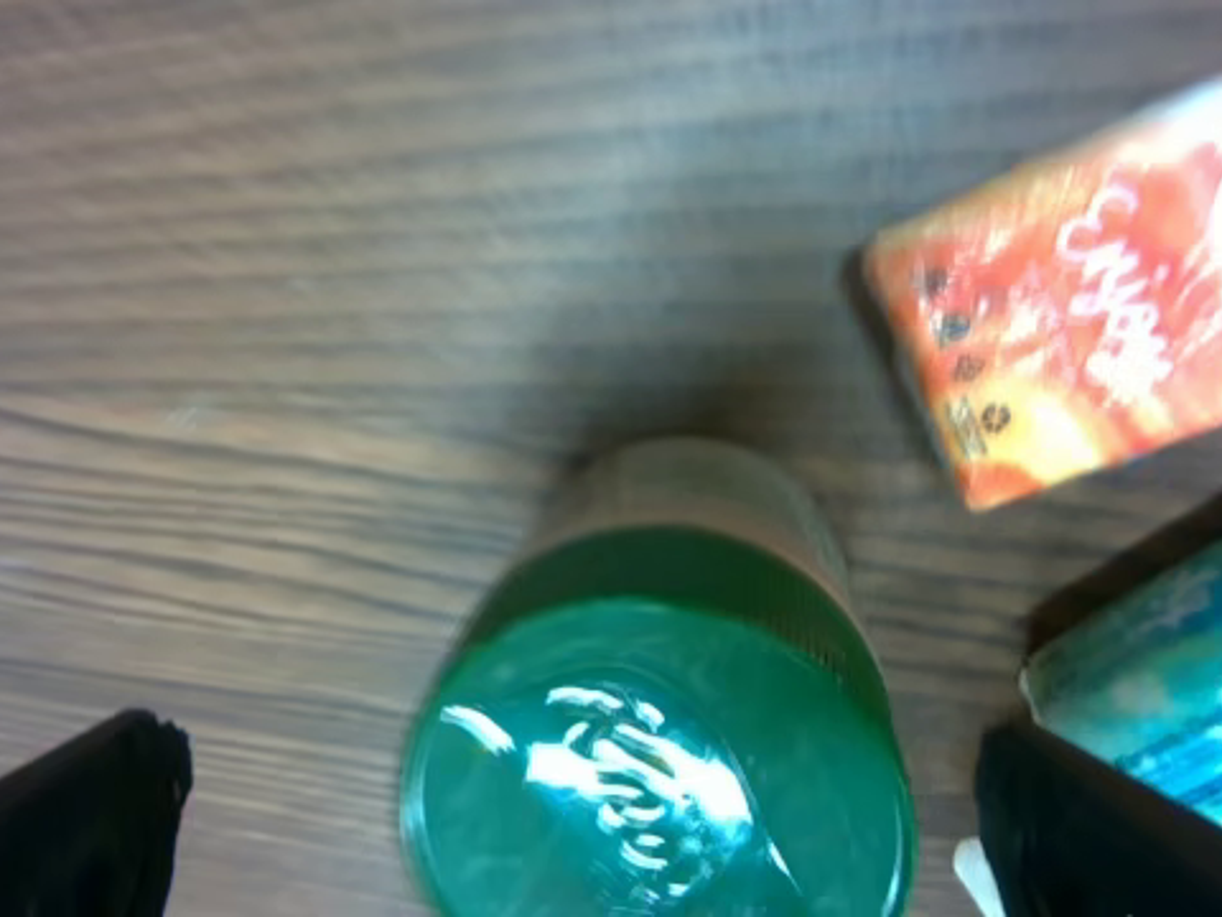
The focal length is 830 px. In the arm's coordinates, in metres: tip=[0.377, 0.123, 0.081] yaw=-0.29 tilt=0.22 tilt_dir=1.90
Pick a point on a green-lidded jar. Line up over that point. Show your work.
Green-lidded jar: at (650, 775)
Where the gripper would land: (598, 737)
Offset right in the image ~ 0.007 m
Offset up in the image ~ -0.004 m
Image right, in the arm's axes = (cos(yaw), sin(yaw)) = (cos(-0.29), sin(-0.29)) = (0.958, -0.286)
Image up, in the arm's axes = (-sin(yaw), cos(yaw)) = (0.286, 0.958)
Move = offset right * image right + offset up * image up = 0.007 * (0.958, -0.286) + (-0.004) * (0.286, 0.958) = (0.006, -0.006) m
New position = tip + move = (0.377, 0.123) + (0.006, -0.006) = (0.383, 0.117) m
Length of the move = sqrt(0.006**2 + (-0.006)**2) = 0.008 m
Lined up before the move (within 0.02 m)? 0.008 < 0.02, so yes
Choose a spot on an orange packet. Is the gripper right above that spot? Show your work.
Orange packet: at (1159, 284)
Where the gripper would land: (598, 737)
Offset right in the image ~ 0.081 m
Offset up in the image ~ 0.052 m
Image right, in the arm's axes = (cos(yaw), sin(yaw)) = (cos(-0.29), sin(-0.29)) = (0.958, -0.286)
Image up, in the arm's axes = (-sin(yaw), cos(yaw)) = (0.286, 0.958)
Move = offset right * image right + offset up * image up = 0.081 * (0.958, -0.286) + 0.052 * (0.286, 0.958) = (0.092, 0.027) m
New position = tip + move = (0.377, 0.123) + (0.092, 0.027) = (0.469, 0.150) m
Length of the move = sqrt(0.092**2 + 0.027**2) = 0.096 m
Lined up (within 0.02 m)? 0.096 >= 0.02, so no
